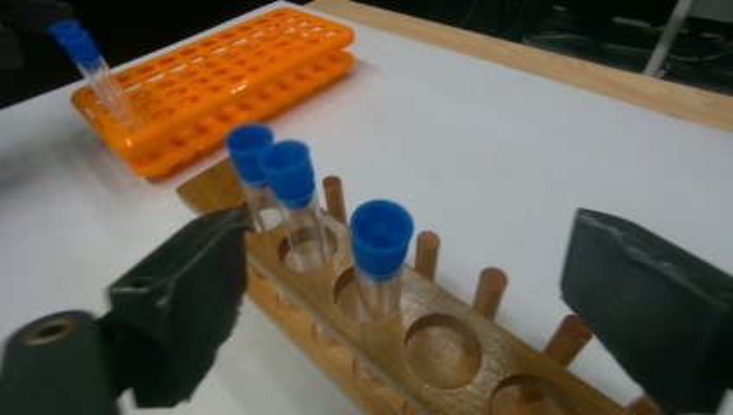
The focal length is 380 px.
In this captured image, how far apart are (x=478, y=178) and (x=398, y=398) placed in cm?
17.1

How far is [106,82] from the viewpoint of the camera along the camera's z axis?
254 millimetres

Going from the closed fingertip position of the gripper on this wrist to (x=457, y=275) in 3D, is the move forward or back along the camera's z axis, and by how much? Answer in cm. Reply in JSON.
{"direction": "forward", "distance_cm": 11.5}

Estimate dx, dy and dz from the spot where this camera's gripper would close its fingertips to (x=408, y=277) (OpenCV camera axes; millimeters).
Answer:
(6, 18, 18)

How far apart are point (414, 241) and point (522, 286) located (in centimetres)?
7.1

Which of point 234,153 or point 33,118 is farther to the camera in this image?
point 33,118

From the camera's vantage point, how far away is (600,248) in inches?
2.98

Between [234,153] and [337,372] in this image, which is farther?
[337,372]

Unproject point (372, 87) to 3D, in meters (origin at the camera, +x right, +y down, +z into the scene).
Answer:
(0.007, -0.123, 0.385)

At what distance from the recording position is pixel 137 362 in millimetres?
61

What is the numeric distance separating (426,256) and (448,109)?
22.6 centimetres

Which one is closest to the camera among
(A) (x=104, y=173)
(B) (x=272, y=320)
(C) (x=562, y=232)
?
(B) (x=272, y=320)

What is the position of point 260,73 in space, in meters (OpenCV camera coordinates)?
(-0.092, -0.116, 0.325)

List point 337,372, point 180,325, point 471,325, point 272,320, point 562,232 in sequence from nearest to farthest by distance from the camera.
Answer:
point 180,325
point 471,325
point 337,372
point 272,320
point 562,232

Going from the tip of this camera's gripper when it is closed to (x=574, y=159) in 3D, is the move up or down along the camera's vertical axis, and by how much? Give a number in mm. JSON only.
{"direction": "up", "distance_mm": 43}

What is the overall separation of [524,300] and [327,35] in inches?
11.84

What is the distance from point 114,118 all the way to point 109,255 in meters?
0.11

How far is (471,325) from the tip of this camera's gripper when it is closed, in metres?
0.04

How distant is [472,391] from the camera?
104 mm

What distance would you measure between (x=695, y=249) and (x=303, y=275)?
0.24 m

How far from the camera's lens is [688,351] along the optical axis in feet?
0.20

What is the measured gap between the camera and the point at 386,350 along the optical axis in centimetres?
11.4

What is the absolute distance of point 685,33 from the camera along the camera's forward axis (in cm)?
163.9

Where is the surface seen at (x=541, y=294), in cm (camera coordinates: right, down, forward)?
(10.1, 5.0, 21.4)

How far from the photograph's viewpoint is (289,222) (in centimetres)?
13.1

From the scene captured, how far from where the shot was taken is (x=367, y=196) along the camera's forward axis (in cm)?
28.0

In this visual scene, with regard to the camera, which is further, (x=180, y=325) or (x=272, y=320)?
(x=272, y=320)
